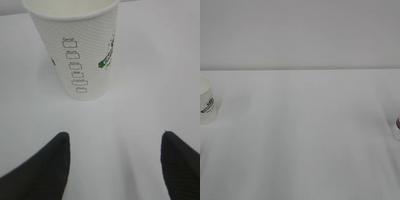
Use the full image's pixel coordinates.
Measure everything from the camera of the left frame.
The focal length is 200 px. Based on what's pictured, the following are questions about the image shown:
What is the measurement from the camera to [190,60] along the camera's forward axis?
0.293m

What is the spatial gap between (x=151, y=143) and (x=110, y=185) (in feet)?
0.195

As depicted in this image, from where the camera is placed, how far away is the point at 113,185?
18.8 centimetres

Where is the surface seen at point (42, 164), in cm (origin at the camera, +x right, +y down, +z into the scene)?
(-2.3, 2.5, 8.5)

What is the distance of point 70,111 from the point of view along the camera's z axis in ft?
0.810

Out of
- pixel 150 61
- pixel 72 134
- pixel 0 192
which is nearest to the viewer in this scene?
pixel 0 192

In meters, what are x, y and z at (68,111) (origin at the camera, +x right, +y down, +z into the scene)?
(-0.037, 0.014, 0.247)

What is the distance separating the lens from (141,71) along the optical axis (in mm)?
285

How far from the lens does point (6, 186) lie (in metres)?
0.071

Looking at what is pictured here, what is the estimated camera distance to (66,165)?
0.110 meters

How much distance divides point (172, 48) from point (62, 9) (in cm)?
17.8

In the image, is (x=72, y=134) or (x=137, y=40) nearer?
(x=72, y=134)

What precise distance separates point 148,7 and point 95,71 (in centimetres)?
26.4

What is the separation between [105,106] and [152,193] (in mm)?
107

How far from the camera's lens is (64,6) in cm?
22.6

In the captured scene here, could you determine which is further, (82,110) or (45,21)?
(82,110)

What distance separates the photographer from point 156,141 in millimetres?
213
